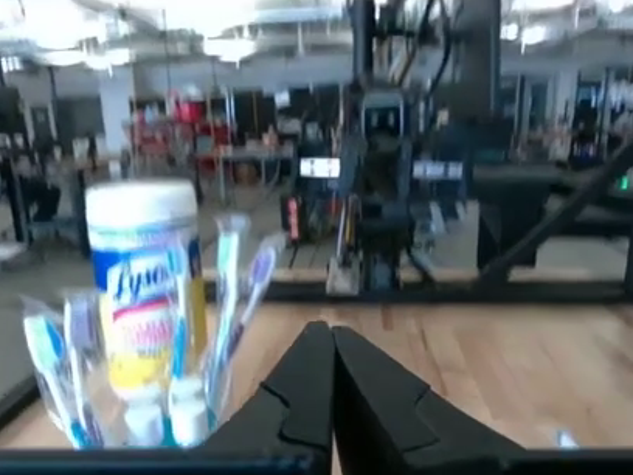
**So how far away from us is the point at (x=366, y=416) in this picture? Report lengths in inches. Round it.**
3 inches

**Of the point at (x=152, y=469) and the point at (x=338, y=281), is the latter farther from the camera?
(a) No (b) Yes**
b

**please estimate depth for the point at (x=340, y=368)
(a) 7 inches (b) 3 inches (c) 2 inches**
b

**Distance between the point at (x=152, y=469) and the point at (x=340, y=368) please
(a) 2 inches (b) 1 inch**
a

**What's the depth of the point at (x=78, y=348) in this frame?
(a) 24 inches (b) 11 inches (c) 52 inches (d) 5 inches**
b

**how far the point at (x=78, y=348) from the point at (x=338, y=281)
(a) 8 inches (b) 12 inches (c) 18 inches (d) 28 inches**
c

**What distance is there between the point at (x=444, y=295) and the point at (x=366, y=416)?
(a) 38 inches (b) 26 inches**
b

